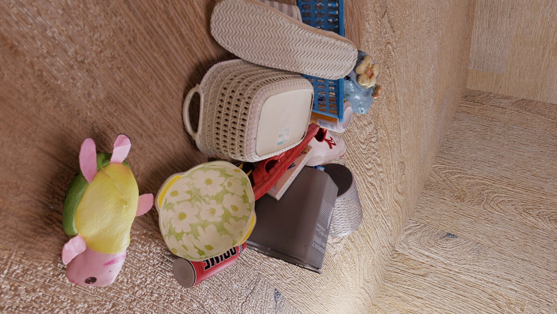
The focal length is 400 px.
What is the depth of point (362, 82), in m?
1.147
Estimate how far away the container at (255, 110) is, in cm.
76.5
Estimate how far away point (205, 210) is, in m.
0.709
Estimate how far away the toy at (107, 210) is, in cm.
56.9
